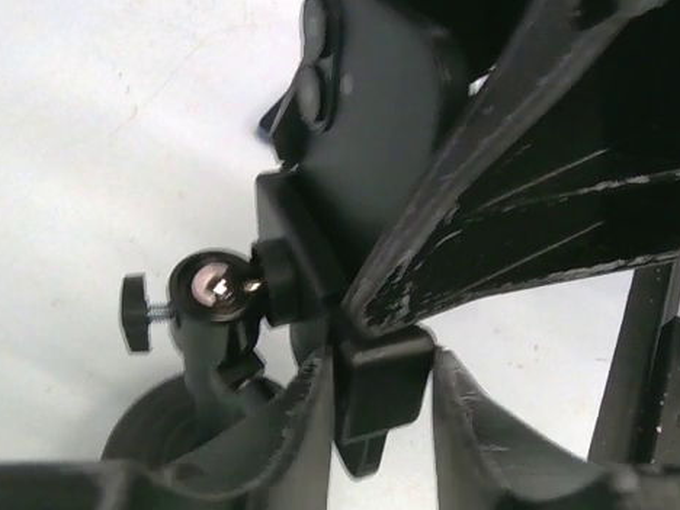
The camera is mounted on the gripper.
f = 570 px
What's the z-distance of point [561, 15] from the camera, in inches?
3.9 inches
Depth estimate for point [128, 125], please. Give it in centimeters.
43.8 centimeters
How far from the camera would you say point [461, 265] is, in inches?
5.3 inches
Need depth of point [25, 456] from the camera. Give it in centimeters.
31.0 centimeters
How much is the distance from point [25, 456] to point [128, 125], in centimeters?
24.0 centimeters
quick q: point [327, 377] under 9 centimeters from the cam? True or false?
false
